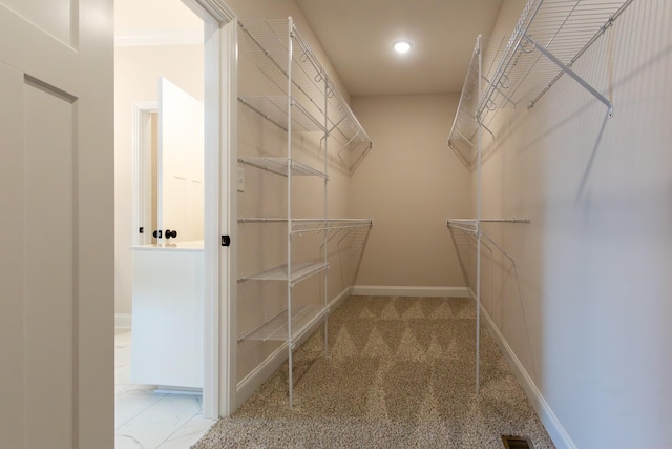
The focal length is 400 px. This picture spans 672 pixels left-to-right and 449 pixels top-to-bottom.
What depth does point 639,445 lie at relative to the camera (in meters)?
1.02

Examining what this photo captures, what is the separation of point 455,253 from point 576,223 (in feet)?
11.1

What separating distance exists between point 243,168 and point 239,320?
0.77 meters

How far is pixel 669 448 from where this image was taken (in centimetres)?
90

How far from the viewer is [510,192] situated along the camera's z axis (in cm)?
247

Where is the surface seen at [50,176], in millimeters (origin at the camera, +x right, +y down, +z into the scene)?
(-604, -102, 847)

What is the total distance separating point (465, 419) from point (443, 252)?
3.06 meters

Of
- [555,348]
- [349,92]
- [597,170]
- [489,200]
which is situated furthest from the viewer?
[349,92]

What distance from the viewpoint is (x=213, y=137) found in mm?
1875

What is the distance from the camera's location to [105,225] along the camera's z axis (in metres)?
1.01

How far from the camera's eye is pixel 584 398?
4.48 ft

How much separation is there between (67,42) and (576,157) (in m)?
1.58

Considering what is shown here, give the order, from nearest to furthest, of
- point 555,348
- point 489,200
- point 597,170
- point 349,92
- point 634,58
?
point 634,58, point 597,170, point 555,348, point 489,200, point 349,92

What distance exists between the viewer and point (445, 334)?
319 centimetres

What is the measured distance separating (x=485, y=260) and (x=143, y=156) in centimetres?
305

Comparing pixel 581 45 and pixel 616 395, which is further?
pixel 581 45

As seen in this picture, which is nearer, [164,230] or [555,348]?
[555,348]

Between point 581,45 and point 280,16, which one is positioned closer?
point 581,45

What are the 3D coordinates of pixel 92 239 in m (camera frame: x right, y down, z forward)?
(-0.59, 0.04, 0.96)

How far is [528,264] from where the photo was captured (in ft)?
6.78

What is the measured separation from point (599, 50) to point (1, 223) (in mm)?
1665

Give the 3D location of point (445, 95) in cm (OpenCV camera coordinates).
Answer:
(130, -154, 475)

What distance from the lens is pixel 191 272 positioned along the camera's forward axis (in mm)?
2098
